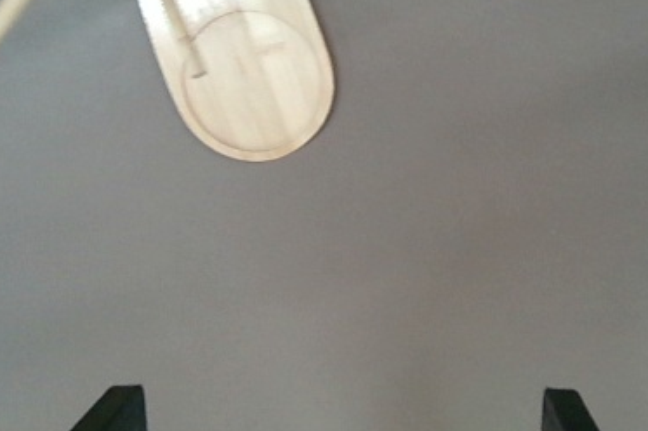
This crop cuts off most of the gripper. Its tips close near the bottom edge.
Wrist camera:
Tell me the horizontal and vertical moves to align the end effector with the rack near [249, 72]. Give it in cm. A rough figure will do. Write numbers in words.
Left by eleven centimetres, up by eleven centimetres
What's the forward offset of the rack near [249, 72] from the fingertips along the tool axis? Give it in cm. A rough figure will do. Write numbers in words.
Forty-two centimetres
